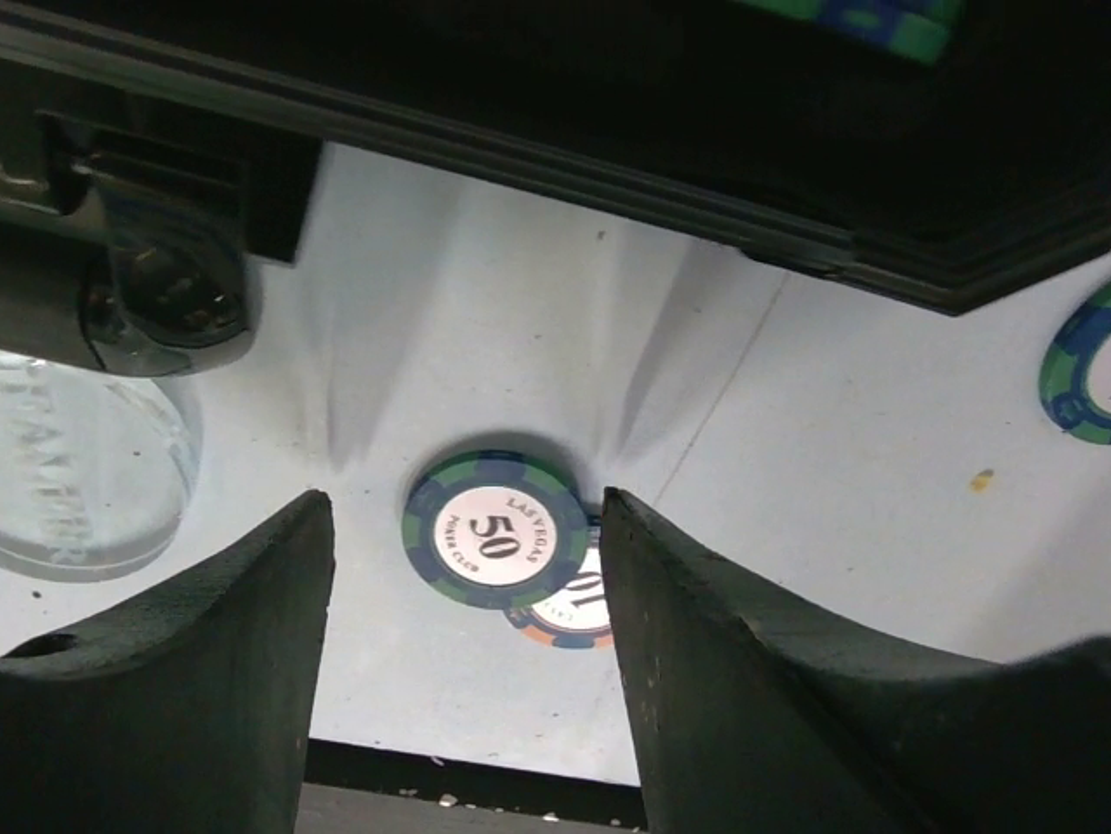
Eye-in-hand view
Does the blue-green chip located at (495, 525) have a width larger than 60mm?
no

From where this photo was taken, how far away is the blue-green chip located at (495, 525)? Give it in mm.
160

